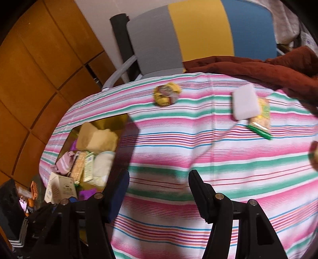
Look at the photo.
depth of the striped counter at x=199, y=159
In metres, please. Answer: 0.193
If I'm looking through this camera, how far away is the surface at x=181, y=45 in metres? Answer: 0.642
How far is the surface at x=107, y=56 from where the picture was taken in metres? Answer: 1.088
Tell me how far into the scene the surface at x=162, y=138 sits, measured from the camera. In metres, please. Answer: 0.246
